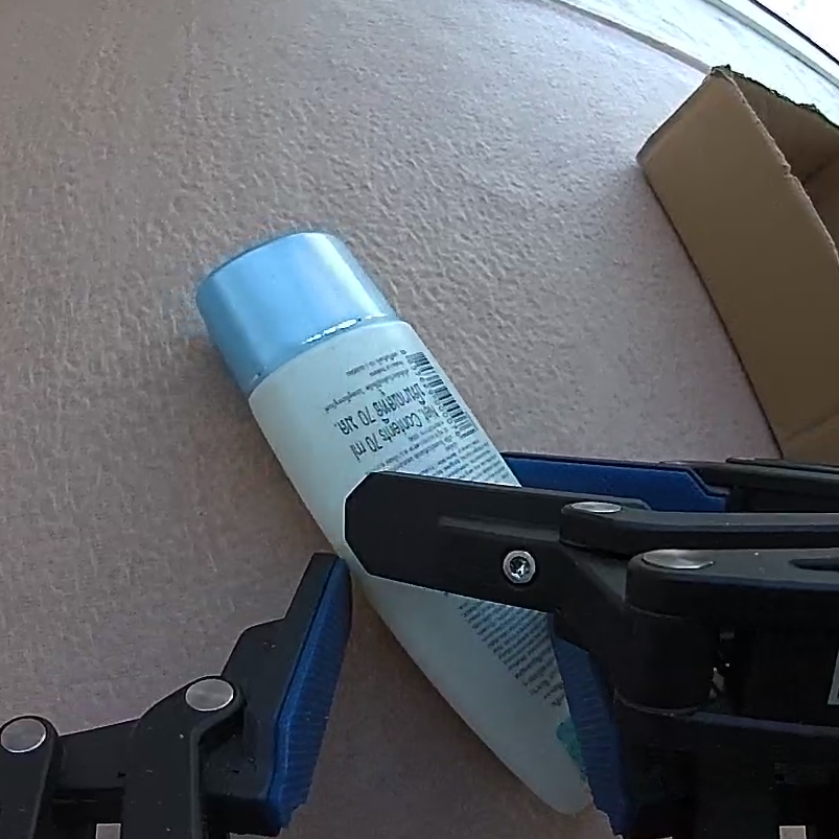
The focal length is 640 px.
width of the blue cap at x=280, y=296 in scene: 4 cm.
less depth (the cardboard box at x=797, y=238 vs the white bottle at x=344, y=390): The white bottle.
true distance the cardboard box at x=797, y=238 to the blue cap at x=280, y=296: 19 cm.
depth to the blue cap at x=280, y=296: 13 cm.
